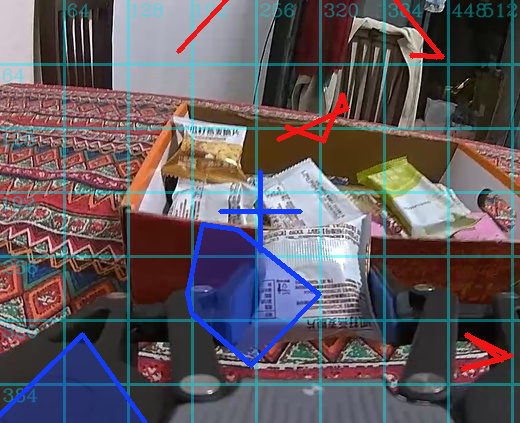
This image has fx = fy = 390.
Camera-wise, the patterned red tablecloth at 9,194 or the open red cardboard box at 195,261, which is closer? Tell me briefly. I'd say the open red cardboard box.
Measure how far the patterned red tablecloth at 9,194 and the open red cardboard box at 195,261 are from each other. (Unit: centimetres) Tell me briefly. About 23.7 cm apart.
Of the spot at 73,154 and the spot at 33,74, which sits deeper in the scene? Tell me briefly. The spot at 33,74 is farther.
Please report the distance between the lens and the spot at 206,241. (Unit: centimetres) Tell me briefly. That's 20.1 cm.
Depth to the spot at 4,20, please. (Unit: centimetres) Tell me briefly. The camera is 61.1 cm from the spot at 4,20.
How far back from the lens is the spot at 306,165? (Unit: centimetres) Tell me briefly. Estimated at 30.1 cm.
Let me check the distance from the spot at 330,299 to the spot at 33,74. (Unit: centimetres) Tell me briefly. 93.0 cm
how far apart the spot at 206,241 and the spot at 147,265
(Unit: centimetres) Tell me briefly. My estimate is 4.0 cm.
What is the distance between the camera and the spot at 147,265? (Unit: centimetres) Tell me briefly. 21.0 cm or so.
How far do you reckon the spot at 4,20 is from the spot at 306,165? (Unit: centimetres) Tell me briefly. I'd say 75.2 cm.
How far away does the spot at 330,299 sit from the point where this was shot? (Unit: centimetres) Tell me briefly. 12.7 cm from the camera.
